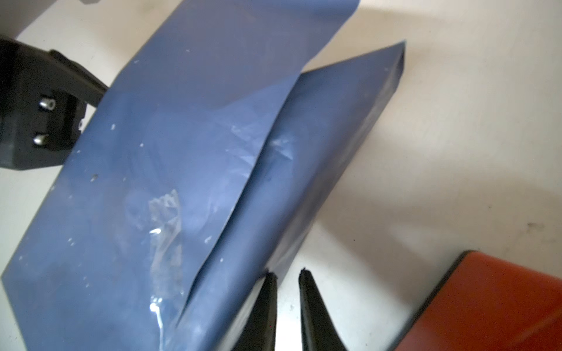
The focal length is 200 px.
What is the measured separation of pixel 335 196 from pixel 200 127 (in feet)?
0.32

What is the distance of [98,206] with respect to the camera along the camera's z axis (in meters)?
0.11

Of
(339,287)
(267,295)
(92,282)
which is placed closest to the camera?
(267,295)

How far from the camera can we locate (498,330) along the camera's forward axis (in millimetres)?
73

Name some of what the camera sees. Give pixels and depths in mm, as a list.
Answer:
- red tape dispenser [486,303]: 83 mm

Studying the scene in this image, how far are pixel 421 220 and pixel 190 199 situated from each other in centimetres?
13.4

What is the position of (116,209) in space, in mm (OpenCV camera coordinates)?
(-90, 19, 104)

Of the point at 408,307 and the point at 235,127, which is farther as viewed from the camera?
the point at 408,307

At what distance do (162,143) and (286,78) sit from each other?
0.07 metres

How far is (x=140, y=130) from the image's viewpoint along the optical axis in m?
0.10

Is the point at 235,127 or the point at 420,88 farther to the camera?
the point at 420,88

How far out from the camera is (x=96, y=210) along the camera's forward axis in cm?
10.8

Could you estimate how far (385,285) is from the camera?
12.1cm

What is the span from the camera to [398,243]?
12.4cm

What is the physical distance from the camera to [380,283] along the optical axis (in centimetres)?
12.2

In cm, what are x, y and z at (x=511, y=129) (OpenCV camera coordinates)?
(13.9, -2.4, 12.0)

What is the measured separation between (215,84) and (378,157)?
4.41 inches

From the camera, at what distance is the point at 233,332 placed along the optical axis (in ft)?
0.20
